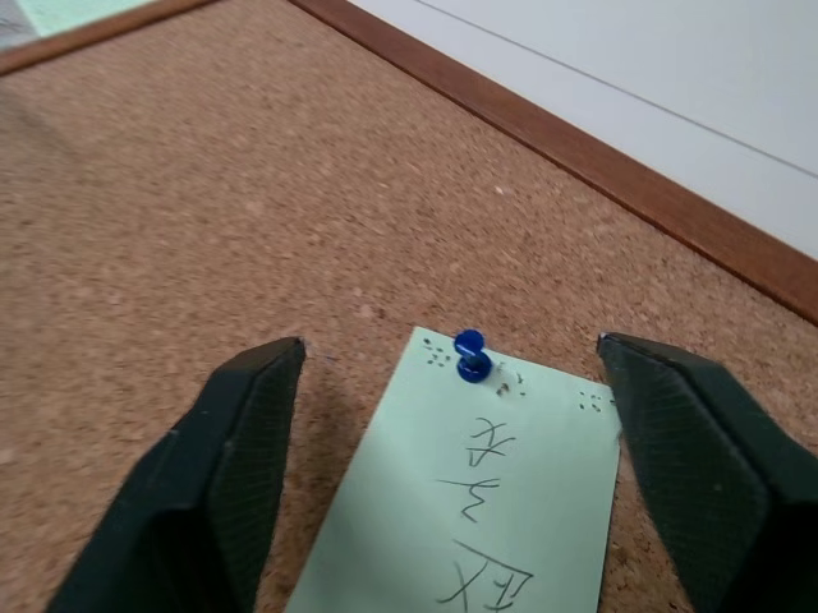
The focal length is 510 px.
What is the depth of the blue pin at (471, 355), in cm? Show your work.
Physical size ≈ 1.2 cm
Opposite edges: (463, 330), (479, 380)
Size in pixels = √((479 − 463)² + (380 − 330)²) = 52 px
Depth = focal length × physical size / size in pixels = 510 × 1.2 / 52 = 11.8 cm
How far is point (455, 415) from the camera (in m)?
0.109
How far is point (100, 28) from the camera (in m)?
0.225
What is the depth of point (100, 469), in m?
0.105
